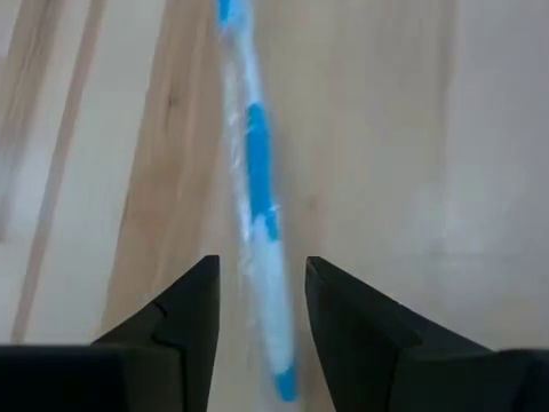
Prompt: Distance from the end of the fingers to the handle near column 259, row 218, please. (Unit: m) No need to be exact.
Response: 0.04 m.

